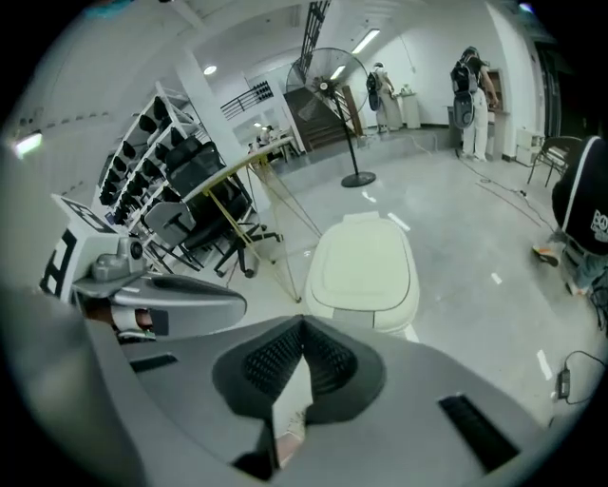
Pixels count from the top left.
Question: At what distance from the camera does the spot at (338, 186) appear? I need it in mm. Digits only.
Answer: 1597

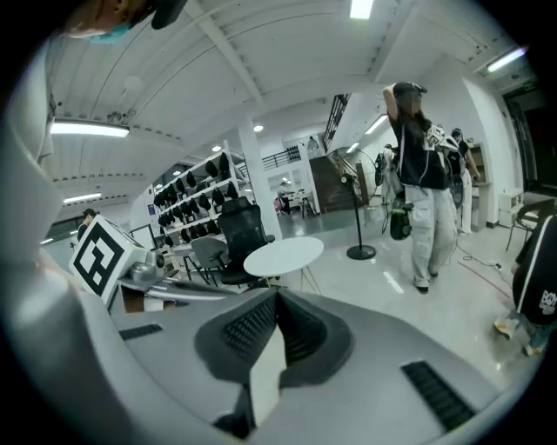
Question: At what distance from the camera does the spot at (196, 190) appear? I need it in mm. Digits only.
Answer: 2053

